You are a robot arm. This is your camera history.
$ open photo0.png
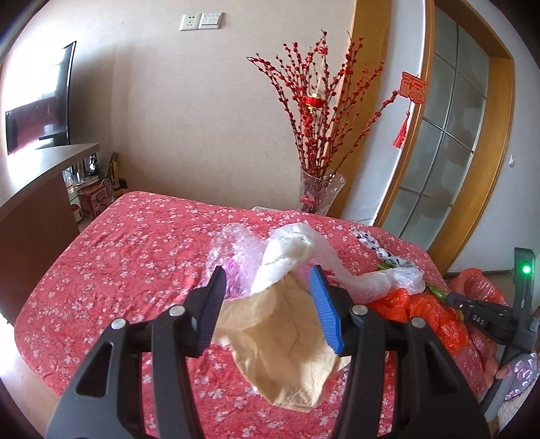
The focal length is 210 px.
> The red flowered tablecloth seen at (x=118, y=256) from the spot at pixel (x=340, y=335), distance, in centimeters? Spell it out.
Thirty centimetres.
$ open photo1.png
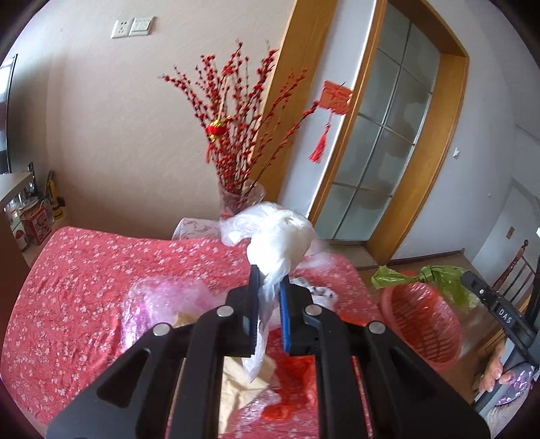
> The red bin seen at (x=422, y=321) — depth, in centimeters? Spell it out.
Forty-four centimetres.
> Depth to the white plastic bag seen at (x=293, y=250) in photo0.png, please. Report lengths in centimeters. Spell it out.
Twenty centimetres.
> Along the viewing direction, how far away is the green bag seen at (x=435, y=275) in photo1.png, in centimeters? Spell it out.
Twenty-two centimetres.
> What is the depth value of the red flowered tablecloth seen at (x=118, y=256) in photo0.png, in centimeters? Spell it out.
Twenty-four centimetres.
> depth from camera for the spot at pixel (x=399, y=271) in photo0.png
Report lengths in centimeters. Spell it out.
Twenty-four centimetres.
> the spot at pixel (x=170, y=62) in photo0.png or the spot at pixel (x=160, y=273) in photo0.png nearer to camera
The spot at pixel (x=160, y=273) in photo0.png.
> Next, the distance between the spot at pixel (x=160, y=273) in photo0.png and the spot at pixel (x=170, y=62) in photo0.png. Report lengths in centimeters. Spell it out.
Eighty-six centimetres.
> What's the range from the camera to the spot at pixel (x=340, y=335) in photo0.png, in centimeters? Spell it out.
Seven centimetres.
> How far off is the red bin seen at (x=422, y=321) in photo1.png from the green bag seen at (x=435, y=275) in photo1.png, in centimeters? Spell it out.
Thirty-eight centimetres.
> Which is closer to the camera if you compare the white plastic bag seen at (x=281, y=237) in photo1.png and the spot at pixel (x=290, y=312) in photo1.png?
The spot at pixel (x=290, y=312) in photo1.png.
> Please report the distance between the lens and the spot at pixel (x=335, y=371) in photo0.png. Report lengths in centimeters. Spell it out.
Thirteen centimetres.
